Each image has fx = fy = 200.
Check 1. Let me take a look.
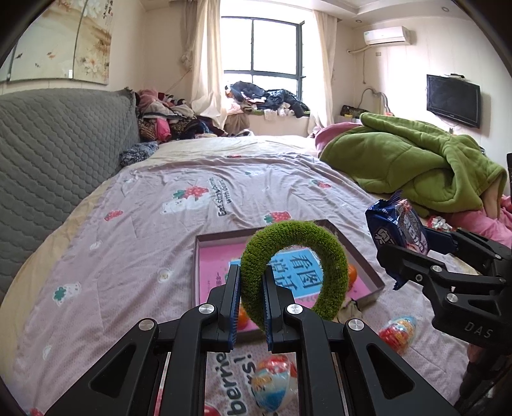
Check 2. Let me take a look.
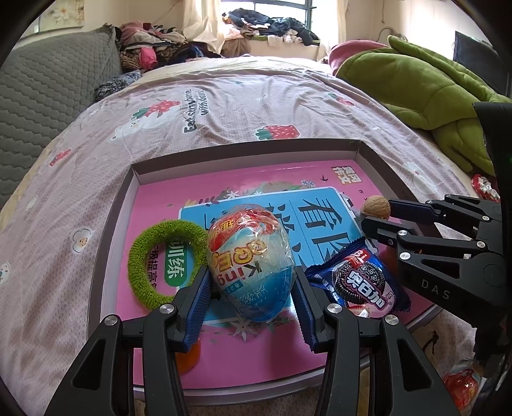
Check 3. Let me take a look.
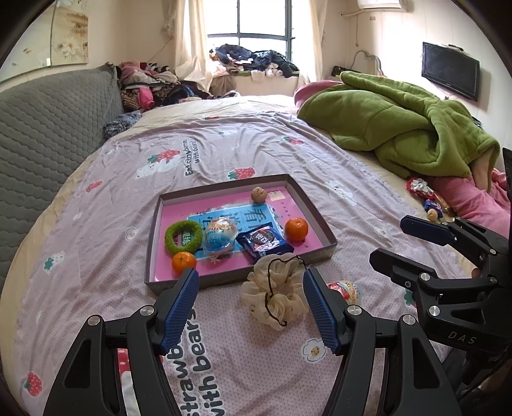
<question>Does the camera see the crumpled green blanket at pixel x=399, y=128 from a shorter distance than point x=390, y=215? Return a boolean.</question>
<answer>False</answer>
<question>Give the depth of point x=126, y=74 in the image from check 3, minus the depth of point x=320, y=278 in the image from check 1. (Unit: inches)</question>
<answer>33.6</answer>
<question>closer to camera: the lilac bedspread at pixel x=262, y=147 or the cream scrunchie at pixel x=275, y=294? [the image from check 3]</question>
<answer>cream scrunchie</answer>
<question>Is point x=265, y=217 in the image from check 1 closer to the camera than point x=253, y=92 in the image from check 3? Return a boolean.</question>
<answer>True</answer>
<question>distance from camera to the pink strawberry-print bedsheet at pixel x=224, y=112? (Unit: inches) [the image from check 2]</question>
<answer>13.0</answer>
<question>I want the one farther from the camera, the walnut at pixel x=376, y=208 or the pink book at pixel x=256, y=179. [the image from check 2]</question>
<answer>pink book</answer>
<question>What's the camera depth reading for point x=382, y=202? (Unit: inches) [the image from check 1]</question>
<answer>4.8</answer>
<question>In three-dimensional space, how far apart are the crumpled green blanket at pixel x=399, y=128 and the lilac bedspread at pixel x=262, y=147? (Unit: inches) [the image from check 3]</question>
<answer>19.3</answer>
